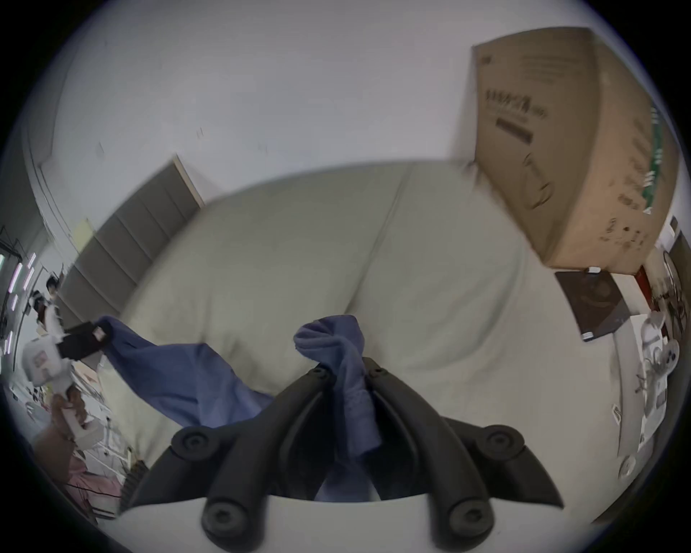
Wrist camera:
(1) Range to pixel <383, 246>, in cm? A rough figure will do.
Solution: 42cm
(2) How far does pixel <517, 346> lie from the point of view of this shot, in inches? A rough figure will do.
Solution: 9in
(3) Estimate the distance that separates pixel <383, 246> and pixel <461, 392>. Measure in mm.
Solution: 306mm
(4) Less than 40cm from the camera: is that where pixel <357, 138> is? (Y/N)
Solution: N
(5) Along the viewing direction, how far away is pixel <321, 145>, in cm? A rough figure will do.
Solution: 75cm
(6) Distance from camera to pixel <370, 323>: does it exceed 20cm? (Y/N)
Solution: Y
